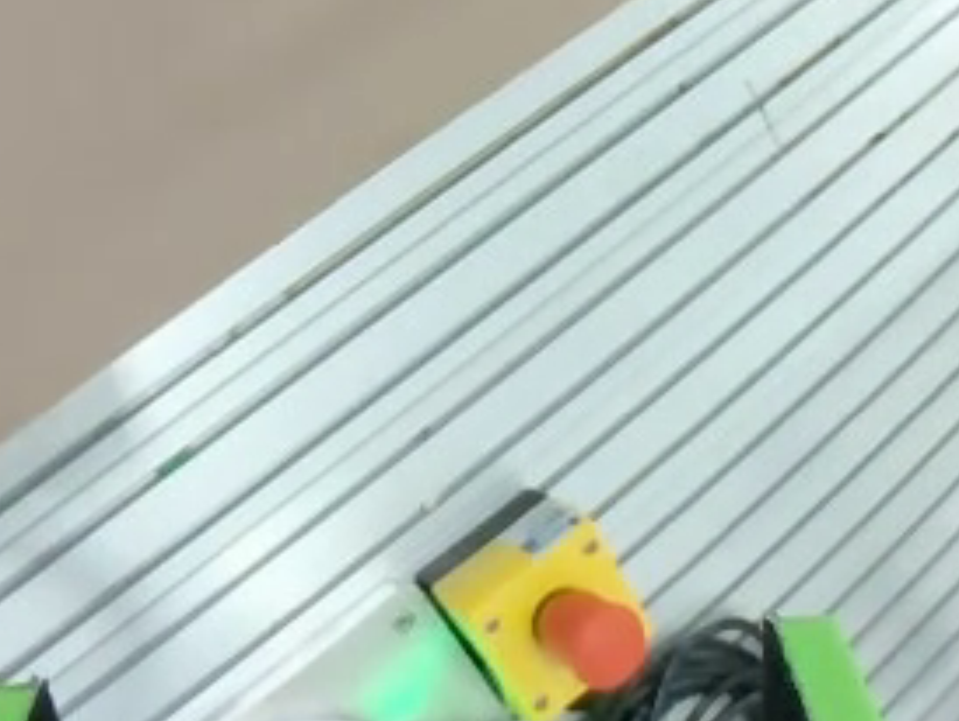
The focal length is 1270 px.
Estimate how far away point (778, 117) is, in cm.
64.5
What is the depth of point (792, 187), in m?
0.65
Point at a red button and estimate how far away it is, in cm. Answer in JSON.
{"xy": [589, 635], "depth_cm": 51.8}
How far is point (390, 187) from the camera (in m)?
0.57
